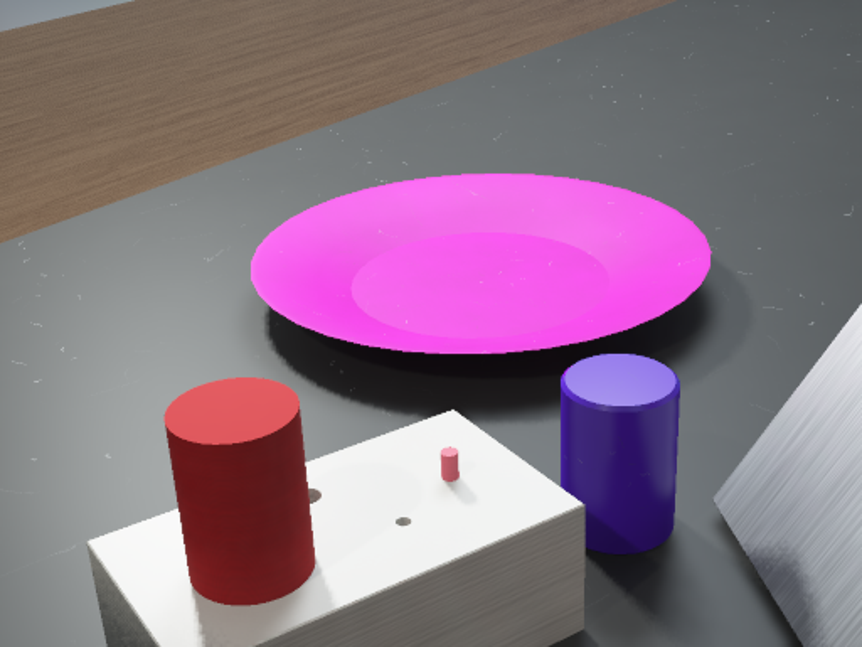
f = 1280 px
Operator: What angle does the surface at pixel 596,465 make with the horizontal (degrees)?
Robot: 90 degrees.
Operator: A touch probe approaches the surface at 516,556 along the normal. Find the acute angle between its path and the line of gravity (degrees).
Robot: 90 degrees.
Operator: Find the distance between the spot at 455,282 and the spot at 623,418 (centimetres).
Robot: 23.2 cm.
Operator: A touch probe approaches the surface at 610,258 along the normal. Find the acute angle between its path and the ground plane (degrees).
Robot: 71 degrees.
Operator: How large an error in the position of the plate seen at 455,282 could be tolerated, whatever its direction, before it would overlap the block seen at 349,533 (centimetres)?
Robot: 8.9 cm.
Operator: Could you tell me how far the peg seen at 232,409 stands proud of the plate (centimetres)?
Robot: 5.0 cm.
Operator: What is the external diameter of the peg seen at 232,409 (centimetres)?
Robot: 3.5 cm.
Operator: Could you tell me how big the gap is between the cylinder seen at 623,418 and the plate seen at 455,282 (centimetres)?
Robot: 7.7 cm.
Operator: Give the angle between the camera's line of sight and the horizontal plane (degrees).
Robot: 26 degrees.
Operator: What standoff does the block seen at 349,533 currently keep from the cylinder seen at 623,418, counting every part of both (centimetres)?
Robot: 2.5 cm.
